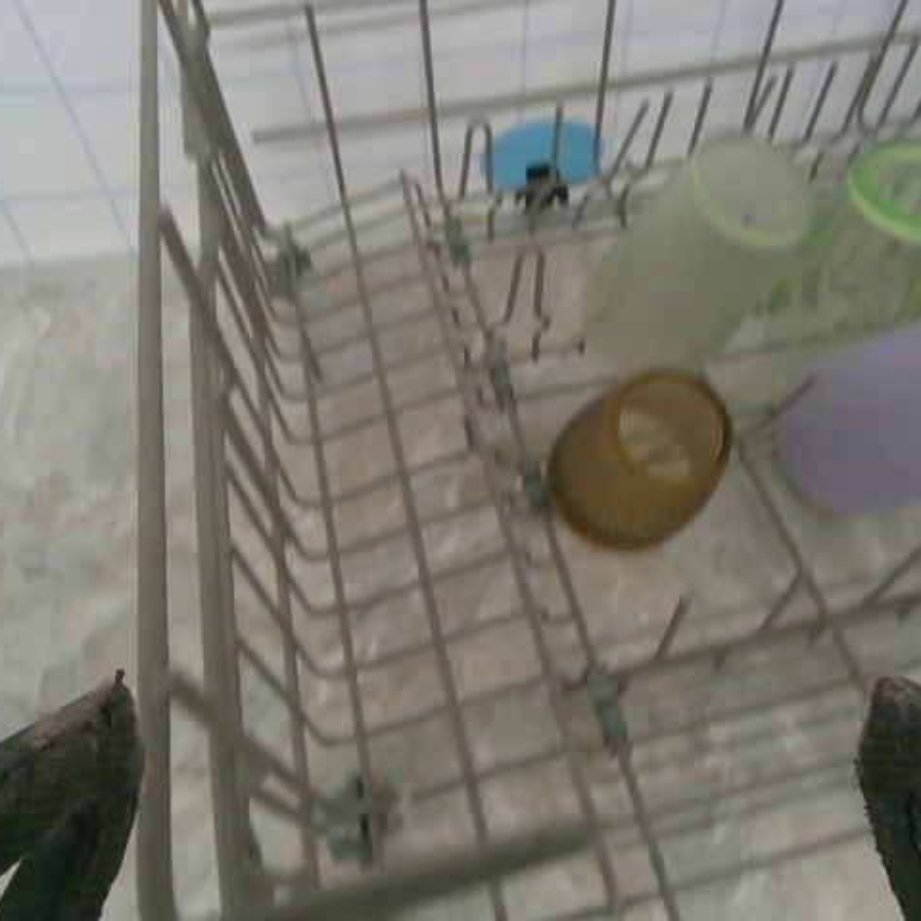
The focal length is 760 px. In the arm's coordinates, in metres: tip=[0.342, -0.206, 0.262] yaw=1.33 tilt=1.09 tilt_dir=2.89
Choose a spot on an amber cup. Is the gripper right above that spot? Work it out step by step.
Amber cup: pixel (639, 457)
Where the gripper would land: (498, 901)
Gap right in the picture ≈ 0.054 m
Gap up in the picture ≈ 0.139 m
Picture right, in the arm's axes = (cos(yaw), sin(yaw)) = (cos(1.33), sin(1.33)) = (0.238, 0.971)
Picture up, in the arm's axes = (-sin(yaw), cos(yaw)) = (-0.971, 0.238)
Move = gap right · picture right + gap up · picture up = 0.054 · (0.238, 0.971) + 0.139 · (-0.971, 0.238) = (-0.122, 0.086) m
New position = tip + move = (0.342, -0.206) + (-0.122, 0.086) = (0.220, -0.120) m
Distance to move = √((-0.122)² + 0.086²) = 0.149 m
Lined up (within 0.02 m)? 0.149 ≥ 0.02, so no
